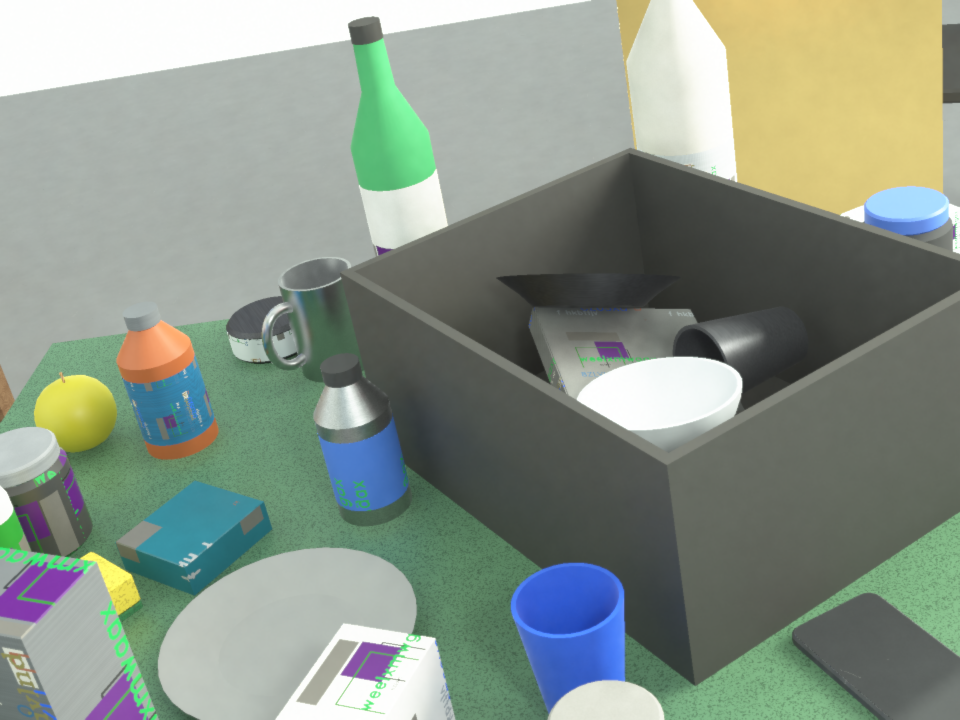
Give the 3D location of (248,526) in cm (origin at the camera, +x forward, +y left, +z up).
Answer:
(105.8, 18.2, -13.1)

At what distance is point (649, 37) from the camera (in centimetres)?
117.6

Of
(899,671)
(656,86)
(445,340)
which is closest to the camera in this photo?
(899,671)

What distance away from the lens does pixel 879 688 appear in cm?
81.1

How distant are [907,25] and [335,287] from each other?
1.573 metres

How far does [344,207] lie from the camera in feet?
12.858

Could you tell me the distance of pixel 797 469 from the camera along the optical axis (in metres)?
0.835

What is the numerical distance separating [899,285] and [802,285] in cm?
10.3

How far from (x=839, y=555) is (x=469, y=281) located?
402mm

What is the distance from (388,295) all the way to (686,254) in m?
0.298

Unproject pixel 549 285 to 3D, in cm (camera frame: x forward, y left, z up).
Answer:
(103.1, -5.3, 5.7)

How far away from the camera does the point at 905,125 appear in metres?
2.506

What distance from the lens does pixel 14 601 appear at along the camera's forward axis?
27.16 inches

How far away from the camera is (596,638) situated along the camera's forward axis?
782mm

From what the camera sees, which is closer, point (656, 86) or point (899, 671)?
point (899, 671)

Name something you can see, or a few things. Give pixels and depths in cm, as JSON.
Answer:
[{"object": "plate", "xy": [275, 629], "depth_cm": 96.5}]

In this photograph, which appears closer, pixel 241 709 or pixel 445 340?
pixel 241 709

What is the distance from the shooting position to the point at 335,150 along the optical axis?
4362 mm
